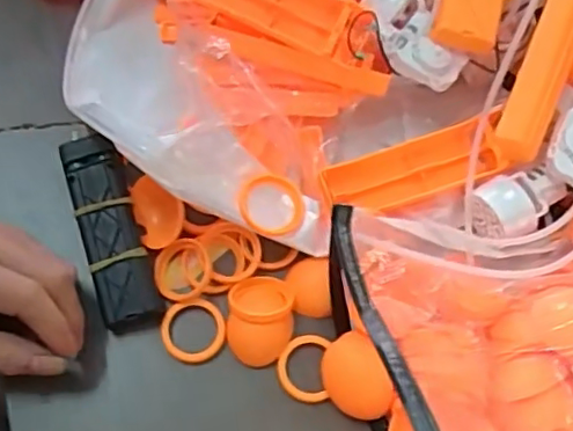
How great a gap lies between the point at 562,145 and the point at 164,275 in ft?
0.727

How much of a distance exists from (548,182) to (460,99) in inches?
3.39

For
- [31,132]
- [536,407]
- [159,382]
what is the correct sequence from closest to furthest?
[536,407] < [159,382] < [31,132]

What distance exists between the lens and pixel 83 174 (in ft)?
1.210

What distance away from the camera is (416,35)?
38.4 cm

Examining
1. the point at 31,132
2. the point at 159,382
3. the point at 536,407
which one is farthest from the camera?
the point at 31,132

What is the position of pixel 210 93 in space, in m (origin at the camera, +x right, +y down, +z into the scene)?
(-0.043, -0.068, 0.374)

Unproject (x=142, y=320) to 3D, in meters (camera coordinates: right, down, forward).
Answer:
(-0.078, 0.057, 0.354)

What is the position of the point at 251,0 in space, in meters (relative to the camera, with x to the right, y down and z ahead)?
(-0.020, -0.121, 0.381)

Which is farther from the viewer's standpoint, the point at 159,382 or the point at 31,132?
the point at 31,132

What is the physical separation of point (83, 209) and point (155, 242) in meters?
0.044

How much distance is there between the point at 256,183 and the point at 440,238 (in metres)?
0.105

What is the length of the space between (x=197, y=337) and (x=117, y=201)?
0.087 meters

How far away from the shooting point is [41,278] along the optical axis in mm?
318

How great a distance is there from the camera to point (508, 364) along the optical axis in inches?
13.13

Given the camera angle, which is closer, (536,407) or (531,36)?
(536,407)

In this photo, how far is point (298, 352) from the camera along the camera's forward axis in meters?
0.357

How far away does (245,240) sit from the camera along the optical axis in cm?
37.8

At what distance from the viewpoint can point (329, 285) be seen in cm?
36.8

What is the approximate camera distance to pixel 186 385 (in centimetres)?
35.5

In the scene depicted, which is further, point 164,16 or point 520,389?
point 164,16

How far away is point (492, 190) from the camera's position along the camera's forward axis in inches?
14.54

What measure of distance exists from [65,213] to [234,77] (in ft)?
0.425
